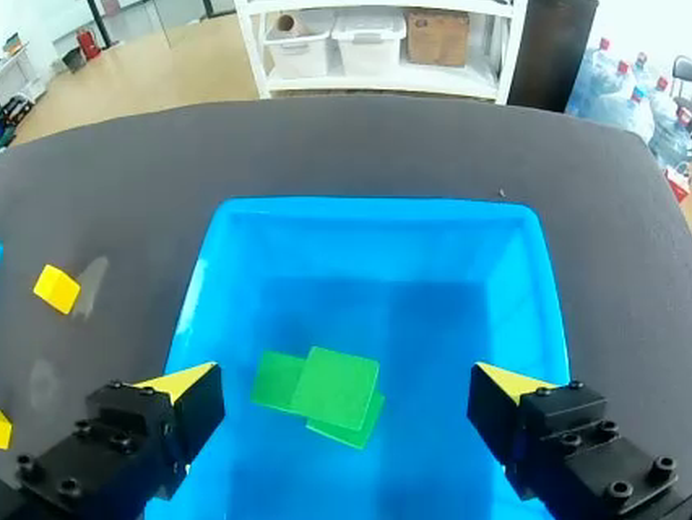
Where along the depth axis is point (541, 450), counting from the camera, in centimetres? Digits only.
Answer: 6.7
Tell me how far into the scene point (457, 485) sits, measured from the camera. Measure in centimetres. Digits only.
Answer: 15.3
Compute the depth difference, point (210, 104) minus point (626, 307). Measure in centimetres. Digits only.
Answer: 16.9
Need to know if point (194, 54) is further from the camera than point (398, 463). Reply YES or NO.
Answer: YES
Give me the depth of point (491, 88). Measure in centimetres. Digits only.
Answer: 124.4
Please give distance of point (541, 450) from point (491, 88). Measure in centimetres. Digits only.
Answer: 152.3
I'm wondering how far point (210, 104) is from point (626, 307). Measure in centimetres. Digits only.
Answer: 46.7
